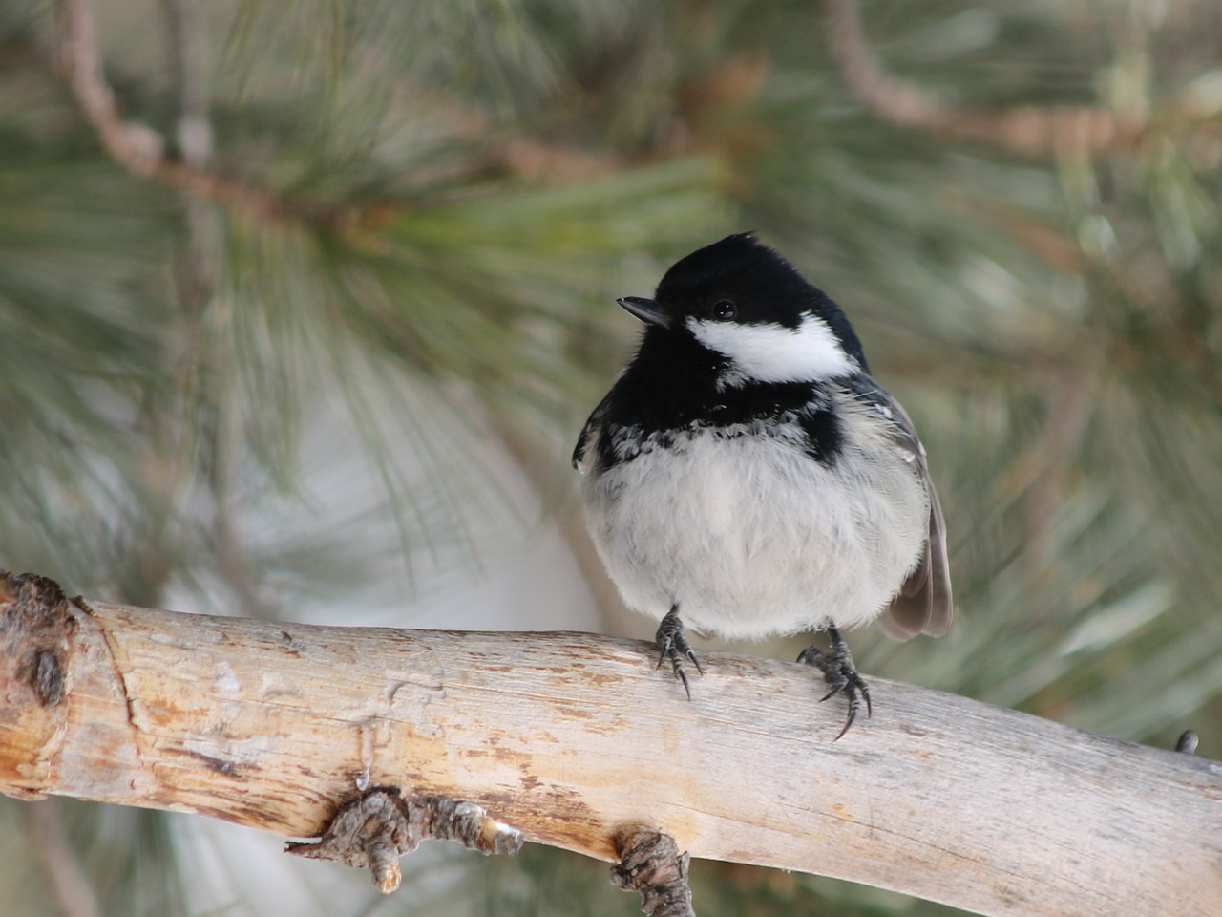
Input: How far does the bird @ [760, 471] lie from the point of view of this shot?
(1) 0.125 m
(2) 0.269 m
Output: 2
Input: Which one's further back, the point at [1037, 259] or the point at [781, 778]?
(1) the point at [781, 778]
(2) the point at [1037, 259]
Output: 2
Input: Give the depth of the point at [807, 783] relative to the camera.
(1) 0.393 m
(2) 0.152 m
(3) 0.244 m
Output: 3
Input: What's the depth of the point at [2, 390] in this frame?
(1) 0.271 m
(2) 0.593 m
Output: 1
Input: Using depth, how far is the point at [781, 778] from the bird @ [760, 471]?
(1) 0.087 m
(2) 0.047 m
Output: 2
